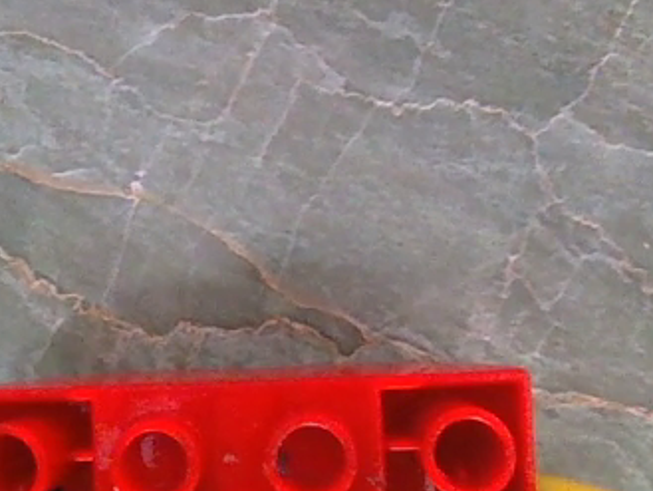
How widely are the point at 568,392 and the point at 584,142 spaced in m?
0.034

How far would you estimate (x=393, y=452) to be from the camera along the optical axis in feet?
0.285

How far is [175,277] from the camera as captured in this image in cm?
10.5

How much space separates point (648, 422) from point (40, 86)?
0.094 meters

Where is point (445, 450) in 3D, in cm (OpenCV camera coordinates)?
(1.3, 2.2, 8.7)

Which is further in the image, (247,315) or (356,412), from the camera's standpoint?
(247,315)

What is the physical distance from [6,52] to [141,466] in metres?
0.062

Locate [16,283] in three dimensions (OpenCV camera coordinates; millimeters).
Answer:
(-43, 5, 104)

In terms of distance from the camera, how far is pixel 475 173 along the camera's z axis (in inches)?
4.26

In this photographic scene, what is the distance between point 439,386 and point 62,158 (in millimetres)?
60

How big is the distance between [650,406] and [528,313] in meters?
0.020

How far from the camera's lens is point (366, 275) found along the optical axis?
0.348 feet

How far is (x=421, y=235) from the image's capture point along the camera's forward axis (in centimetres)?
10.7

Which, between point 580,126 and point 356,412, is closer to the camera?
point 356,412

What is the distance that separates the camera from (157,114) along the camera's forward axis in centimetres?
10.7

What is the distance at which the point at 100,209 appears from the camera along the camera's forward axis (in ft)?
0.345

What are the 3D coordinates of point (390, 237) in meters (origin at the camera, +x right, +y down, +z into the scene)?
(0.008, -0.001, 0.107)

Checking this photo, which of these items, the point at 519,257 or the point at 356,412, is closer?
the point at 356,412

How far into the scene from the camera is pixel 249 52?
108 millimetres

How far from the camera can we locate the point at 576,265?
0.108 meters

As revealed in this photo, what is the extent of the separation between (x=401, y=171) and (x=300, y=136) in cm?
1.5
